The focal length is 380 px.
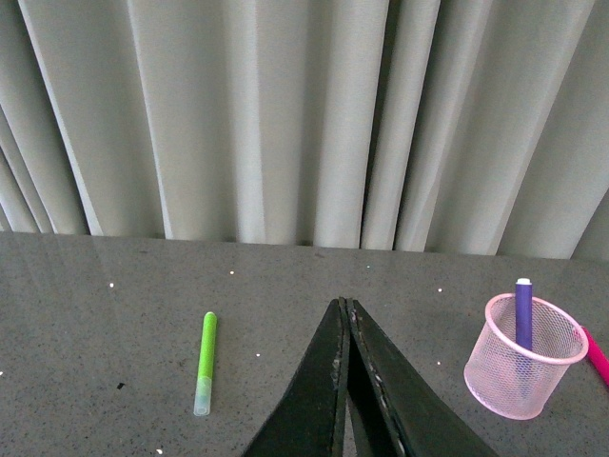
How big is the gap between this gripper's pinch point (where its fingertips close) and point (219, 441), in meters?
0.311

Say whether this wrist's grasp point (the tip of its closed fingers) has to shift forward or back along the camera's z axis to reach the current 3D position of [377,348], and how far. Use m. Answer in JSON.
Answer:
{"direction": "back", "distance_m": 0.024}

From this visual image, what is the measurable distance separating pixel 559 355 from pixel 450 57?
1.202ft

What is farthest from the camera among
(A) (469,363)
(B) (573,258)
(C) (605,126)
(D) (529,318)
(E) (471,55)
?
(B) (573,258)

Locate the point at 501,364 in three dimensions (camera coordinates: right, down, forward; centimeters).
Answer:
(18.9, 12.4, 36.0)

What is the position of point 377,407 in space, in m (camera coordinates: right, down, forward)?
(0.013, 0.030, 0.067)

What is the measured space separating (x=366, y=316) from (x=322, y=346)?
0.054 feet

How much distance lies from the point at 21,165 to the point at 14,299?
0.671ft

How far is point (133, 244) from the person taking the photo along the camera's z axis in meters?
0.624

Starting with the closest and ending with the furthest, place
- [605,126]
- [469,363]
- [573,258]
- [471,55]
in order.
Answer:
[469,363] < [471,55] < [605,126] < [573,258]

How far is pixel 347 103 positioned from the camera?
51.2 centimetres

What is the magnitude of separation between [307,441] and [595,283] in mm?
714

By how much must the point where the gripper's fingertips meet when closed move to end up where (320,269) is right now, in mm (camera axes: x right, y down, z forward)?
(16, 34, 488)

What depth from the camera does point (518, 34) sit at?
19.06 inches

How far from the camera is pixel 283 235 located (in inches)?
25.45

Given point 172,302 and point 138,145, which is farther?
point 138,145

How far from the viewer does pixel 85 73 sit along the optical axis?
501 mm

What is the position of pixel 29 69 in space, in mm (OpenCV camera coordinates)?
(-363, -217, 498)

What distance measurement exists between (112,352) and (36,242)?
0.314 m

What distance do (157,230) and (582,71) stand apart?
700 mm

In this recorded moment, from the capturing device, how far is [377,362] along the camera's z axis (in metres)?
0.073

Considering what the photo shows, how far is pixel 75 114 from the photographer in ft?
1.694

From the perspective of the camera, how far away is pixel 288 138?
21.79 inches

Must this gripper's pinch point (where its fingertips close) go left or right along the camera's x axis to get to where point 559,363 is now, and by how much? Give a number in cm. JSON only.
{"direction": "right", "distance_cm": 21.2}

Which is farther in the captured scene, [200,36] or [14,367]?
[200,36]

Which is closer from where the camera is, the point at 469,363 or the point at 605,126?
the point at 469,363

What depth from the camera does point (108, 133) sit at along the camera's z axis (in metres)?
0.557
